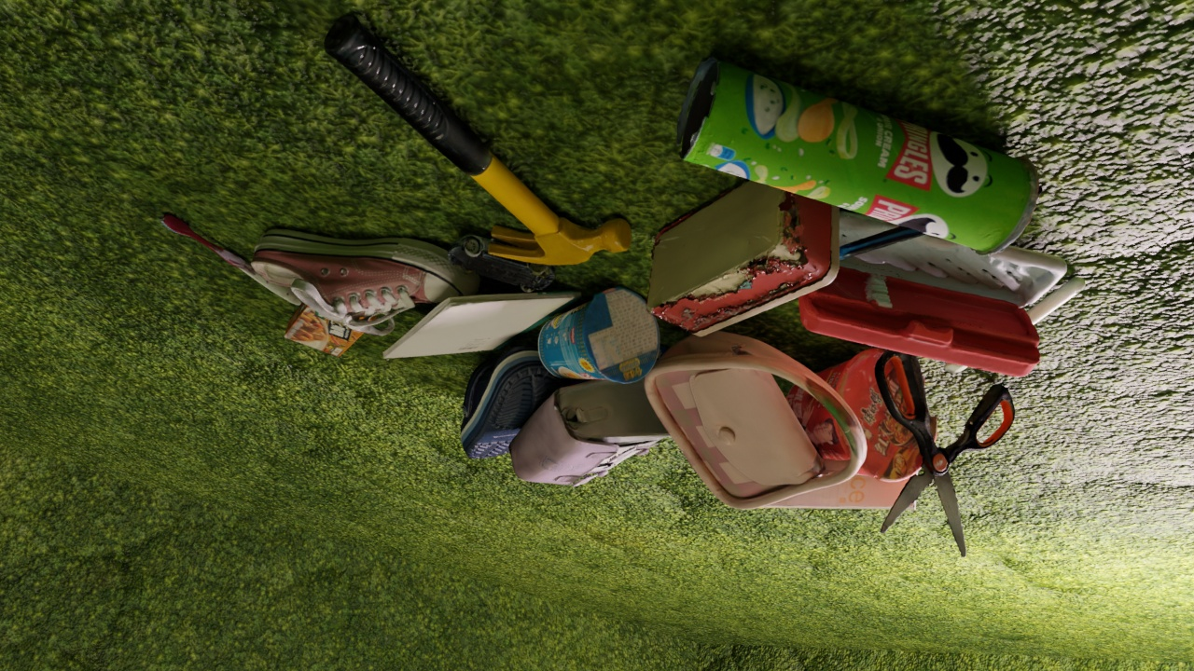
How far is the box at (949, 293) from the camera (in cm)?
70.6
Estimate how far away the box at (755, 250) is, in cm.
69.6
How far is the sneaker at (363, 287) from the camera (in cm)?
87.5
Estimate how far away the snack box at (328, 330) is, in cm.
104.8
